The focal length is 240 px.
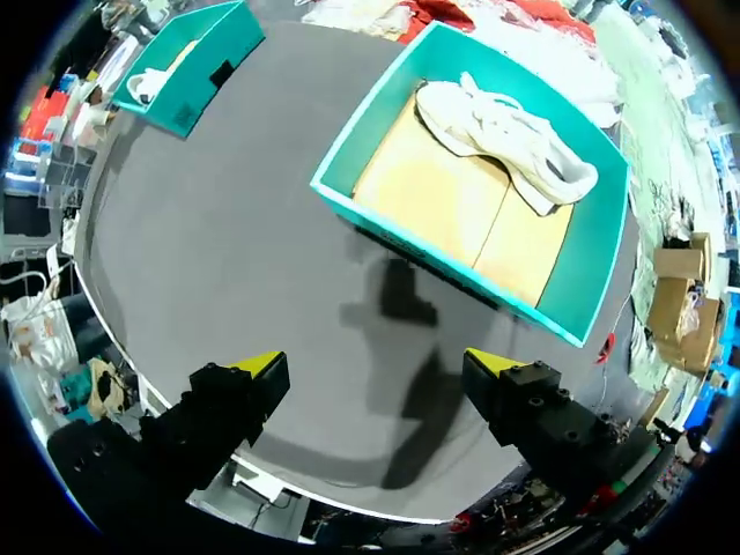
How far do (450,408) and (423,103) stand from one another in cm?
48.9

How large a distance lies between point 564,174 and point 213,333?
25.91 inches

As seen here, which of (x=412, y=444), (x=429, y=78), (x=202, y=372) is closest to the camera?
(x=202, y=372)

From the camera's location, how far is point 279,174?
0.35m

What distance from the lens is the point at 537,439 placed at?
1.80 inches

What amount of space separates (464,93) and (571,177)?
0.20 meters

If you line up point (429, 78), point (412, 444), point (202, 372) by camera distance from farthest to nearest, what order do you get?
point (412, 444) → point (429, 78) → point (202, 372)

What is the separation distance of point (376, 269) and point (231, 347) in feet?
0.97

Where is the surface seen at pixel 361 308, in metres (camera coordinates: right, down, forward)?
(-0.021, 0.062, 0.358)

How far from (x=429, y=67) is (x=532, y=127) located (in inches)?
7.54

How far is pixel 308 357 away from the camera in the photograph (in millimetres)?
365

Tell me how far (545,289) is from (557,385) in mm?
352

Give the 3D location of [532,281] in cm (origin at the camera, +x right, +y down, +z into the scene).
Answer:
(25.5, 2.5, 34.1)

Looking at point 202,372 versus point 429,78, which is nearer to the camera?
point 202,372

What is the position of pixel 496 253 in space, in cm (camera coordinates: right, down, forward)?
(18.3, -1.9, 34.1)

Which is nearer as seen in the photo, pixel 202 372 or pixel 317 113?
pixel 202 372

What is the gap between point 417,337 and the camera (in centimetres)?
35.7

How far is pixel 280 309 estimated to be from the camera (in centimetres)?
36.2

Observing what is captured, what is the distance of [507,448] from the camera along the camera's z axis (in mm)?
368

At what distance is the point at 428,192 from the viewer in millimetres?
341

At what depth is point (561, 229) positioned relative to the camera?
0.34 m

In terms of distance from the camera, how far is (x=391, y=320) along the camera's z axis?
357mm
